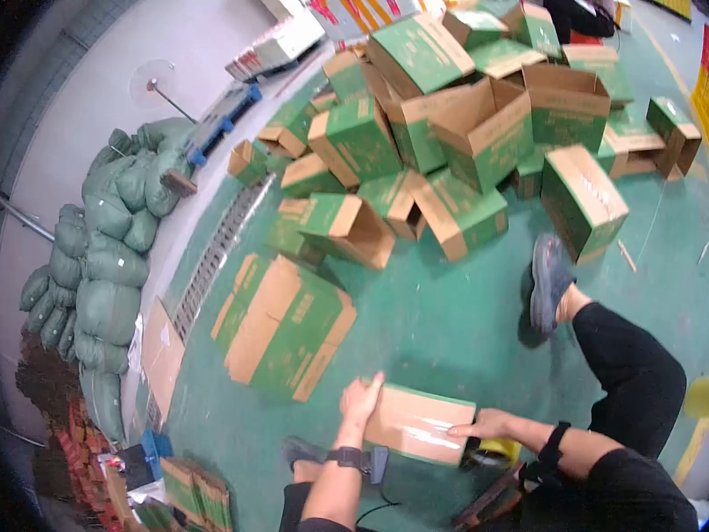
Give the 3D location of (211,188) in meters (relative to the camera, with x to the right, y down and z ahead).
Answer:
(-1.189, -0.631, 1.964)

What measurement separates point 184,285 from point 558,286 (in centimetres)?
200.4

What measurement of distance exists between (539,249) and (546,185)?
0.208 meters

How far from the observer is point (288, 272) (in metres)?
0.747

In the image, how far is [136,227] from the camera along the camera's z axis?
2.136m

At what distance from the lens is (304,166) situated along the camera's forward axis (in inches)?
38.79

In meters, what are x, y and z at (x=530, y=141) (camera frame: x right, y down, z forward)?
(0.462, -0.336, 0.560)

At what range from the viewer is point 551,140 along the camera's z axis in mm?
561

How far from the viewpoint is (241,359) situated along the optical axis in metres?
0.712

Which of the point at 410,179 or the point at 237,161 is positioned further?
the point at 237,161

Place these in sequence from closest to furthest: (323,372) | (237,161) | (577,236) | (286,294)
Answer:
1. (577,236)
2. (286,294)
3. (323,372)
4. (237,161)

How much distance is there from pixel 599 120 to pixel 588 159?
0.119 meters

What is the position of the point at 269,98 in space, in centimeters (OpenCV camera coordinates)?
(-85.7, -161.0, 219.0)

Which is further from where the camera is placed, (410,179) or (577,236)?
(410,179)

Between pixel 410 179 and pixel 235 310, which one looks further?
pixel 235 310

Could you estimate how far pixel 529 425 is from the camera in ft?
0.942

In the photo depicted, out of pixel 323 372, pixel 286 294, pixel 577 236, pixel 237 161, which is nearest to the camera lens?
pixel 577 236

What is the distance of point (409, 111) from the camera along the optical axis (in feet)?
2.000

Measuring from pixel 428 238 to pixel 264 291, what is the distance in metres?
0.514

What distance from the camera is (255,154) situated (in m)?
1.530

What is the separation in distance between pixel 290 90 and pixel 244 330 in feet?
7.432

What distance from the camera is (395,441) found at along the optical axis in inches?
16.93

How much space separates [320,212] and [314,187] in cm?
22.4
